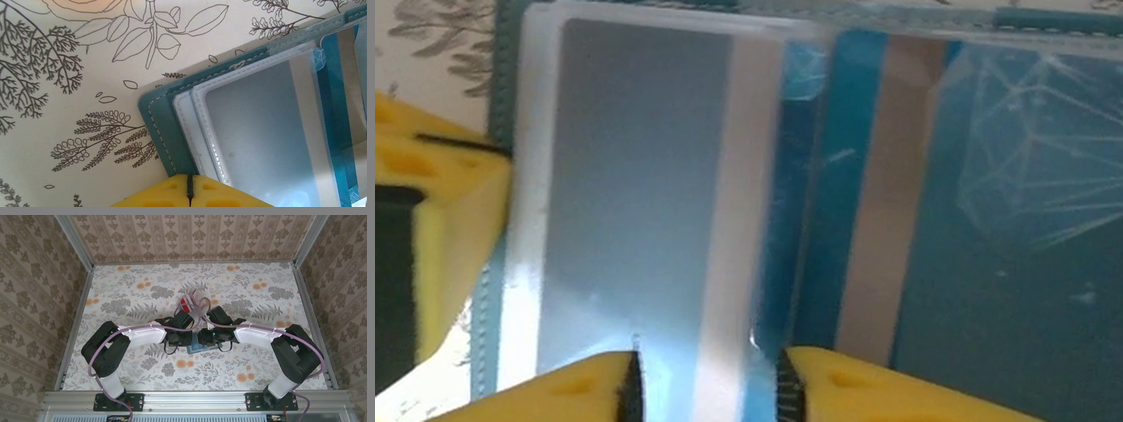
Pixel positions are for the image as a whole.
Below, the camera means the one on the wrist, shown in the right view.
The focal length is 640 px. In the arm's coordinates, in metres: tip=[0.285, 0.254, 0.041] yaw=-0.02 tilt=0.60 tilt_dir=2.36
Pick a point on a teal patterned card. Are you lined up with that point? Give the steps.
Teal patterned card: at (1046, 233)
Going straight down, the gripper lands at: (757, 337)
Gap right in the picture: about 0.044 m
Gap up in the picture: about 0.021 m
Picture right, in the arm's axes = (cos(yaw), sin(yaw)) = (cos(-0.02), sin(-0.02)) = (1.000, -0.020)
Picture up, in the arm's axes = (-sin(yaw), cos(yaw)) = (0.020, 1.000)
Move = gap right * picture right + gap up * picture up = 0.044 * (1.000, -0.020) + 0.021 * (0.020, 1.000) = (0.044, 0.020) m
New position = tip + move = (0.285, 0.254) + (0.044, 0.020) = (0.329, 0.274) m
Distance to move = sqrt(0.044^2 + 0.020^2) = 0.048 m
Lined up (within 0.02 m)? 0.048 >= 0.02, so no
